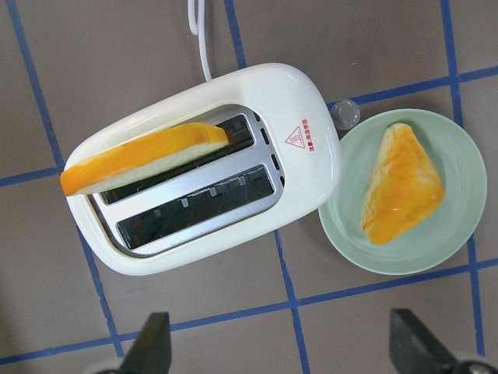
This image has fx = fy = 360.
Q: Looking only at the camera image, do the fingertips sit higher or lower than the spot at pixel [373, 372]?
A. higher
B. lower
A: A. higher
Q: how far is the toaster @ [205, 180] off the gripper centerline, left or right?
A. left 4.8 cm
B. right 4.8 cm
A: A. left 4.8 cm
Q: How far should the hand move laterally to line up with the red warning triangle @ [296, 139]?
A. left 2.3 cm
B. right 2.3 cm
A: B. right 2.3 cm
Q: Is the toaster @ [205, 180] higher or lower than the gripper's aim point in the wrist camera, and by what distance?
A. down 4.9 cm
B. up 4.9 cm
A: B. up 4.9 cm
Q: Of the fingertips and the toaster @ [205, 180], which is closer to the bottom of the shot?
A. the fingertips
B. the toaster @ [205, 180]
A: A. the fingertips
